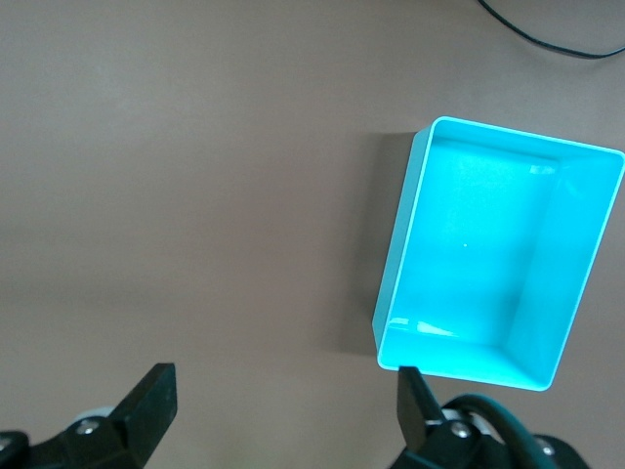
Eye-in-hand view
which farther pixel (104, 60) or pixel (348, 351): pixel (348, 351)
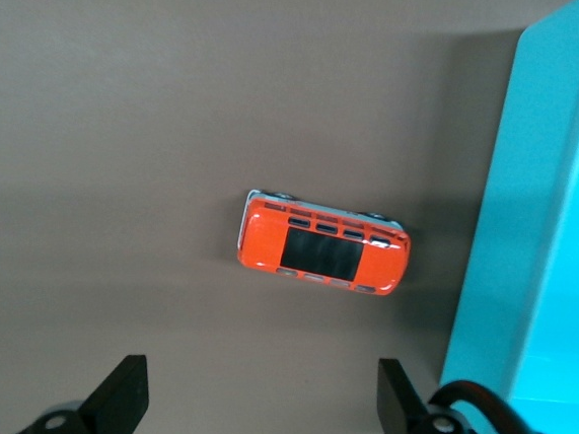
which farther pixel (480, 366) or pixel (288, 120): pixel (288, 120)
